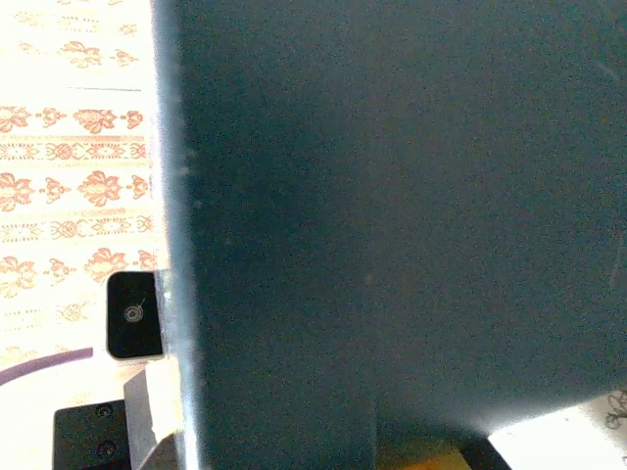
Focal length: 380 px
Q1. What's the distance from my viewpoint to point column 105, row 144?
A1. 700 millimetres

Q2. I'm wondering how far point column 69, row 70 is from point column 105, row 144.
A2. 132 millimetres

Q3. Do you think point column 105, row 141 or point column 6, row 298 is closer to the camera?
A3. Point column 6, row 298

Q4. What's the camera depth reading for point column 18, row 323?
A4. 596 millimetres

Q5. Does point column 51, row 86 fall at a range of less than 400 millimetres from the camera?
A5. No

